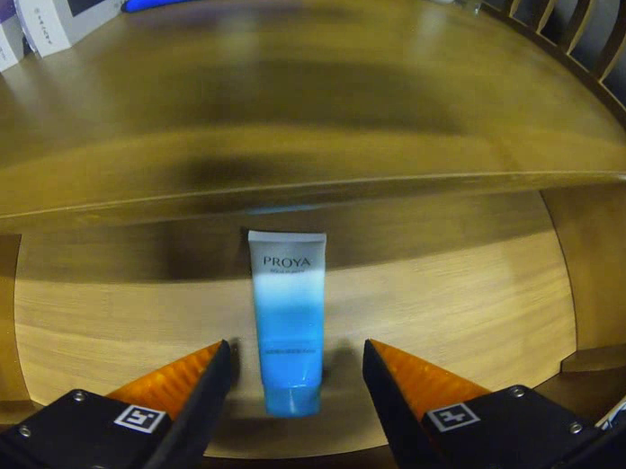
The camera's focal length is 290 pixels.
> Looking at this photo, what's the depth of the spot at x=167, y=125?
approx. 7.9 cm
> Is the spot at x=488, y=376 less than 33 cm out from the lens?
yes
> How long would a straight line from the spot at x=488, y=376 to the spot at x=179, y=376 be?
approx. 20.3 cm
